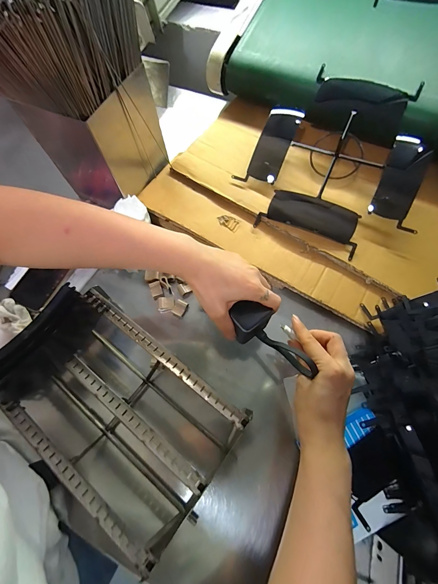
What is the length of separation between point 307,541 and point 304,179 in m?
0.526

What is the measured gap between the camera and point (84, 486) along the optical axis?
318mm

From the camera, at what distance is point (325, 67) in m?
0.501

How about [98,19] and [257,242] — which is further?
[257,242]

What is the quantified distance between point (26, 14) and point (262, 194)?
1.234ft

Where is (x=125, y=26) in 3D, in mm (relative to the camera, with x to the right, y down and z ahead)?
(-127, -360, 369)

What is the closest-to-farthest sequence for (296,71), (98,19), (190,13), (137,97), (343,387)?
(343,387) → (98,19) → (137,97) → (296,71) → (190,13)

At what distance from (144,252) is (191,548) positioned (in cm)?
49.3

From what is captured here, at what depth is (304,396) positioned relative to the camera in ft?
1.022

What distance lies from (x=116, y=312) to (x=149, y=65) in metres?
0.468

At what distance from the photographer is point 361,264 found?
457mm

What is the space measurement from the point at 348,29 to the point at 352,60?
7.9cm

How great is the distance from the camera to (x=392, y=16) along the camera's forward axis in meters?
0.509

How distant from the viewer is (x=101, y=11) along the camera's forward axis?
13.01 inches

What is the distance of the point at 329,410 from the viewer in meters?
0.294

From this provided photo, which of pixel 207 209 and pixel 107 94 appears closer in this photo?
pixel 107 94

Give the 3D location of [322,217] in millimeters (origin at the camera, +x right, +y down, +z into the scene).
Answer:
(191, -137, 499)

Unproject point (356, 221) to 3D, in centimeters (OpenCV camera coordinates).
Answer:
(23.8, -12.2, 47.0)

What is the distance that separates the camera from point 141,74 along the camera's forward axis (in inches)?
16.83

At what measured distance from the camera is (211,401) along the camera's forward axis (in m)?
0.351

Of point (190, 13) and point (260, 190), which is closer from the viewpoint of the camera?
point (260, 190)

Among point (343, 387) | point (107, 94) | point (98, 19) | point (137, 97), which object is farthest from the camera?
point (137, 97)

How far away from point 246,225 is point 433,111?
368mm
